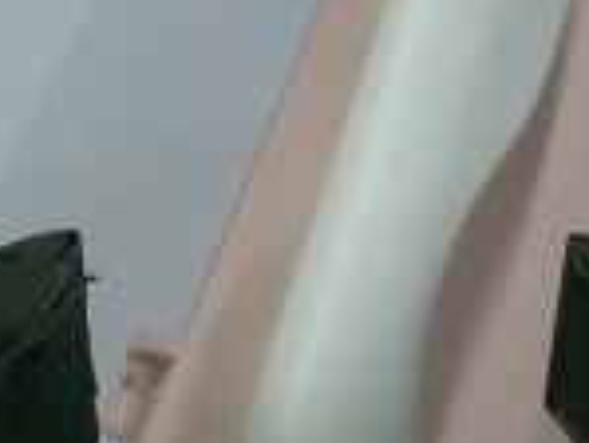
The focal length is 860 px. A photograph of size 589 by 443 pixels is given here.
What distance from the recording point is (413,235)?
11.8cm

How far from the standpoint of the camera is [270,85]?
35.6cm

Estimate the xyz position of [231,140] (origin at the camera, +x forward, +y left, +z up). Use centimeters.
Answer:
(34.3, 2.5, 3.1)

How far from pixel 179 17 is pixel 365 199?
27.0 centimetres

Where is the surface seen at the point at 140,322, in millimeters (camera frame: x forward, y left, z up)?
(307, 56, -37)

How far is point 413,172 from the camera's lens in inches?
4.73

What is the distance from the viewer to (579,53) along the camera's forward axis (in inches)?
7.43

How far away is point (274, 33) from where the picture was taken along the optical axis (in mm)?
367

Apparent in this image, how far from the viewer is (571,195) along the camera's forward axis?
0.570 feet

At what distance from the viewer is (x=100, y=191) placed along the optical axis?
33.1 centimetres

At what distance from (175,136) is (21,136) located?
61mm

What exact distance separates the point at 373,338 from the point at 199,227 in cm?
21.9

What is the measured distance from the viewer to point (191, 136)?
1.128ft

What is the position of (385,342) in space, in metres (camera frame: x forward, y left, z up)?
(0.113, -0.012, -0.016)

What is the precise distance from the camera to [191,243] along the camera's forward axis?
1.058 ft
